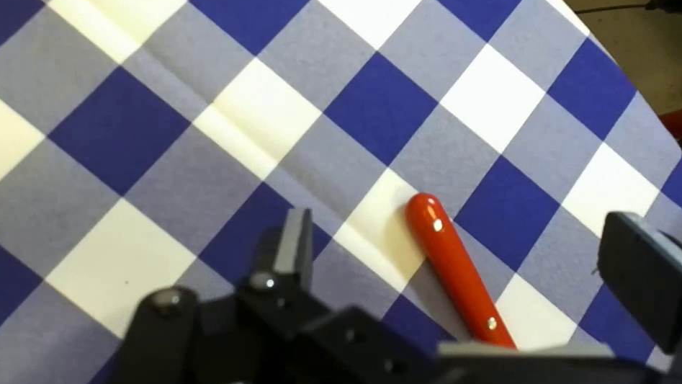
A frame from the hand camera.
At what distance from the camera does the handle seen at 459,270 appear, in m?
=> 0.242 metres
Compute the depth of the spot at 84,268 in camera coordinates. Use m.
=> 0.224 metres
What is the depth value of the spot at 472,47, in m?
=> 0.273 metres
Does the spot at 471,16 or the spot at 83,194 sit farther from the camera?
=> The spot at 471,16
